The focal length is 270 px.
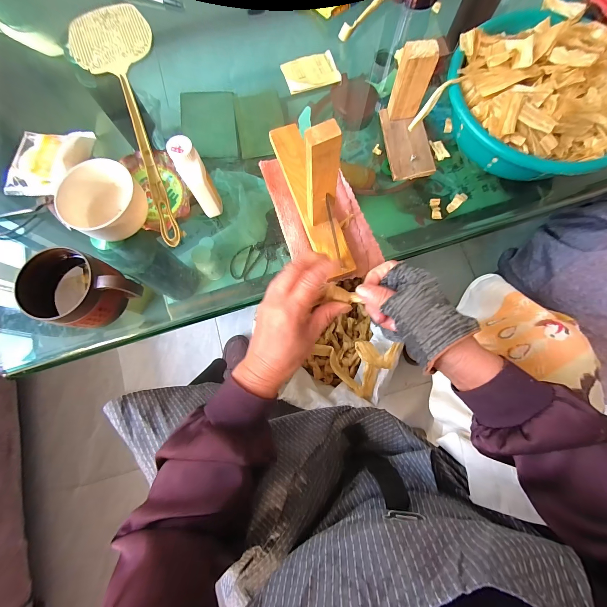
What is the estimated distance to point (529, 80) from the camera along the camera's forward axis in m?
0.37

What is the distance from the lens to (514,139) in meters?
0.36

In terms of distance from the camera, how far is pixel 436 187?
76.8 cm

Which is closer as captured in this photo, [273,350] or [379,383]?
[273,350]

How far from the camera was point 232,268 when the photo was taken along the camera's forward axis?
71.7 cm

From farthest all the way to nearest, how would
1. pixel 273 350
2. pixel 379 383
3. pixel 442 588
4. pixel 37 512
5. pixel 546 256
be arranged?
pixel 37 512 > pixel 546 256 > pixel 379 383 > pixel 273 350 > pixel 442 588

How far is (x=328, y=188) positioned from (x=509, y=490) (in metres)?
0.41

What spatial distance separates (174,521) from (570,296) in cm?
74.8

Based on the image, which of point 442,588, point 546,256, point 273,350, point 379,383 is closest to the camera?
point 442,588

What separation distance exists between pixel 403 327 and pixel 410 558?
0.17m

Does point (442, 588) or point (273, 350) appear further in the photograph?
point (273, 350)

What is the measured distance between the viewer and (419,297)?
0.26m

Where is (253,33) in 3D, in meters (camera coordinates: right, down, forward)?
(-0.187, -0.998, 1.001)

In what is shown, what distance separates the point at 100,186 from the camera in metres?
0.43

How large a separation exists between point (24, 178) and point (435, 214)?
630mm

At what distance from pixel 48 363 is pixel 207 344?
457 mm

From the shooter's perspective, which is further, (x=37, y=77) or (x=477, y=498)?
(x=37, y=77)

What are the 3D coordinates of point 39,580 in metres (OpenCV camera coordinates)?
(-0.663, 0.694, 0.674)

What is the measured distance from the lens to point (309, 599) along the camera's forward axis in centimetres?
18.4

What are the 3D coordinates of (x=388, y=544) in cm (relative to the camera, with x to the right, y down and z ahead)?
(6.3, 17.7, 20.3)

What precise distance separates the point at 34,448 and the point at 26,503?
12.8cm

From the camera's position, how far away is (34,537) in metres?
0.69

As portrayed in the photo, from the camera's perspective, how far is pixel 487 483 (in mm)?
339
